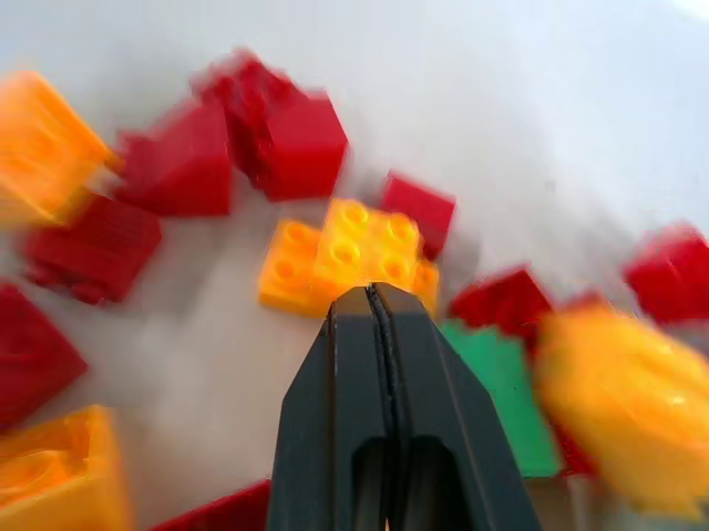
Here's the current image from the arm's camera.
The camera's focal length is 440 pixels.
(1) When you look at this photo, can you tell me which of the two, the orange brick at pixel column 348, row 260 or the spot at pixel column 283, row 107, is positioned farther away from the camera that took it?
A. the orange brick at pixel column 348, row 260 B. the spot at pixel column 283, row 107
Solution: B
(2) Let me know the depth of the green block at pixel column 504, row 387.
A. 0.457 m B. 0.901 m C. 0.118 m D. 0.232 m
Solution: C
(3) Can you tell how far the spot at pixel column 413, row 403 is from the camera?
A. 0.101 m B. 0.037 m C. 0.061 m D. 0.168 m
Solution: C
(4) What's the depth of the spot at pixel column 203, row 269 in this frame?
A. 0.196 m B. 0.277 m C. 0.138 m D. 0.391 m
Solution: C
